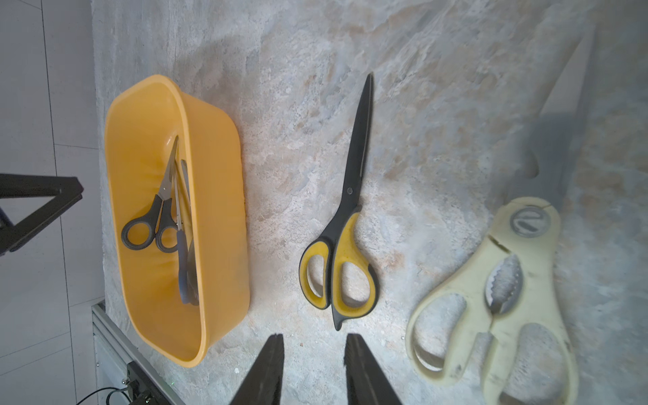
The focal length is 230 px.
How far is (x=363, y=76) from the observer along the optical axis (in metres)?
0.165

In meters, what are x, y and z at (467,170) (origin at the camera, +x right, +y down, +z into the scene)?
(0.092, -0.022, 0.138)

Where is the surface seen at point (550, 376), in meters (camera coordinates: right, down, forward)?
(0.133, 0.087, 0.128)

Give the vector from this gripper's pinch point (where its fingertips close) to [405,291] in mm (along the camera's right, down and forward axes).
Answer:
(64, 5, 71)

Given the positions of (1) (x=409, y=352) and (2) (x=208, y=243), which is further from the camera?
(2) (x=208, y=243)

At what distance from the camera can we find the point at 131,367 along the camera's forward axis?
1.440 ft

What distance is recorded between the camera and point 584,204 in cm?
11.4

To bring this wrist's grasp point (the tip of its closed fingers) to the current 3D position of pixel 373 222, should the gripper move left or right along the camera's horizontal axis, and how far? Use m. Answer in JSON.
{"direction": "right", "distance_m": 0.043}

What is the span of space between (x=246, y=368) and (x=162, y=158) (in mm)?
267

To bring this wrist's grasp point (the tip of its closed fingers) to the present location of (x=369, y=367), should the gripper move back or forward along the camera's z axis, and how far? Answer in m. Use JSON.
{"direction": "back", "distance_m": 0.022}

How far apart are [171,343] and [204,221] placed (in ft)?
0.495

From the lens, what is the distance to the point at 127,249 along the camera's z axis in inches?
10.76

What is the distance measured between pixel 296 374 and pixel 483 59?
0.922 feet

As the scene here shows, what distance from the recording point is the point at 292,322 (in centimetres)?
22.7

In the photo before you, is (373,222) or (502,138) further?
(373,222)

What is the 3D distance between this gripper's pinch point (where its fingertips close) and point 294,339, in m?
0.151

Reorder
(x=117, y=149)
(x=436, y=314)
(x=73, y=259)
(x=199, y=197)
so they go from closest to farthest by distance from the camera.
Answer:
(x=436, y=314)
(x=199, y=197)
(x=117, y=149)
(x=73, y=259)

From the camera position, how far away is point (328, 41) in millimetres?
177

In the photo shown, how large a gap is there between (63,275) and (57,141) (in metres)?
0.272

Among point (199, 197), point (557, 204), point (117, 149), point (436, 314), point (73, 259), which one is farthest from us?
point (73, 259)

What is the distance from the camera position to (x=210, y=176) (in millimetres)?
194

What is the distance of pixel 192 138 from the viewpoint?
17.6 cm

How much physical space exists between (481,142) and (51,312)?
82.2cm

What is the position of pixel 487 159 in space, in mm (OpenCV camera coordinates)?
(100, -27, 133)

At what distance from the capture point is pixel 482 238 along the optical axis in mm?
138

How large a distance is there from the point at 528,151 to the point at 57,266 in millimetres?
787
